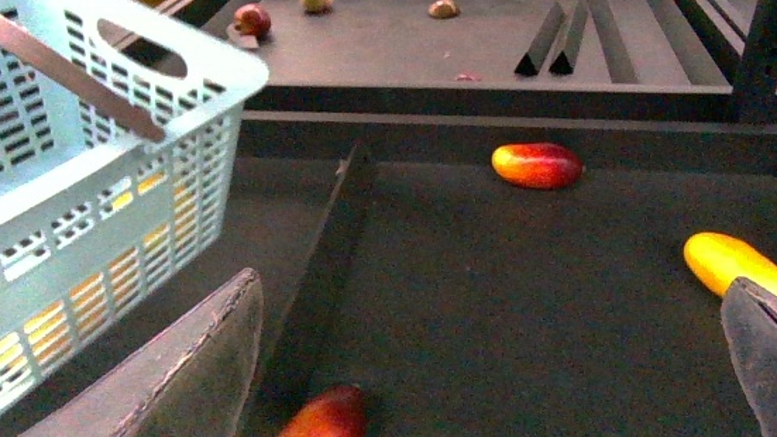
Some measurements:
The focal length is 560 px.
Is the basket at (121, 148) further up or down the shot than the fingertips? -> up
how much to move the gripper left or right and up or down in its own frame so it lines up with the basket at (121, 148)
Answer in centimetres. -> 21.7 centimetres left / 10.0 centimetres down
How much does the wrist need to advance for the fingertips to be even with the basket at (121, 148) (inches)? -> 9.5 inches
